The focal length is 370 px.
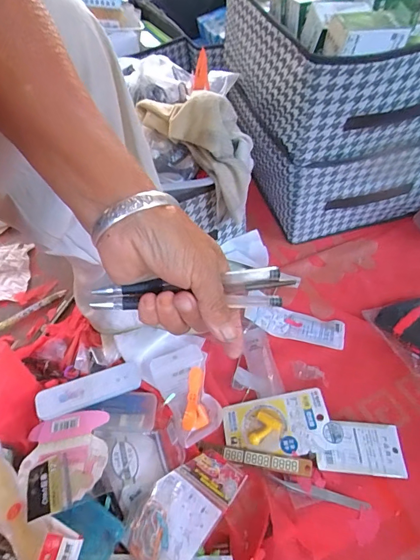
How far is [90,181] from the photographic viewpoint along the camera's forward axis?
225 millimetres

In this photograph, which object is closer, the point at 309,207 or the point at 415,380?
the point at 415,380

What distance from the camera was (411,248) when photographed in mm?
683

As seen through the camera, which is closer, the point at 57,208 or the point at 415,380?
the point at 57,208

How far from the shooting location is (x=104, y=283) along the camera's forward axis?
1.633ft

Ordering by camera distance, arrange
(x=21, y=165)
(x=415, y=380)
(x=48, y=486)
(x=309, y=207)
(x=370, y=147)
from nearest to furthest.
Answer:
1. (x=21, y=165)
2. (x=48, y=486)
3. (x=415, y=380)
4. (x=370, y=147)
5. (x=309, y=207)

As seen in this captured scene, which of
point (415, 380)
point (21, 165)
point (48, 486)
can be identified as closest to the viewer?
point (21, 165)

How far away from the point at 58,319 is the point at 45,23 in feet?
1.650

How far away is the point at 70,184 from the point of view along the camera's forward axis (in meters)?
0.229

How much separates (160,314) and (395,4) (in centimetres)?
58.0

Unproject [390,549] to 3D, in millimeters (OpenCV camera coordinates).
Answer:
(205, 306, 421)

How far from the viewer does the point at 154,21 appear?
41.96 inches

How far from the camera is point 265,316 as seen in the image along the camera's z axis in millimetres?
587

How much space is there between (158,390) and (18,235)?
501 mm

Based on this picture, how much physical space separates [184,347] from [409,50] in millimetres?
503

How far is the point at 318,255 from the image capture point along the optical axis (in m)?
0.691

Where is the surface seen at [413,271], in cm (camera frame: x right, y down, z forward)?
(36.2, -1.5, 66.0)

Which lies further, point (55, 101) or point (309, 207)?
point (309, 207)

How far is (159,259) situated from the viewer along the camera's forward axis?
0.229 m

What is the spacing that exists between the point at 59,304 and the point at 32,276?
0.333 ft

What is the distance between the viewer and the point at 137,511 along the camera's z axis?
0.443m

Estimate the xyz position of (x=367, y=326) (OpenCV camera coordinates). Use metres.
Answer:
(0.249, 0.074, 0.587)

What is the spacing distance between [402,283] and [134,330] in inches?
18.46
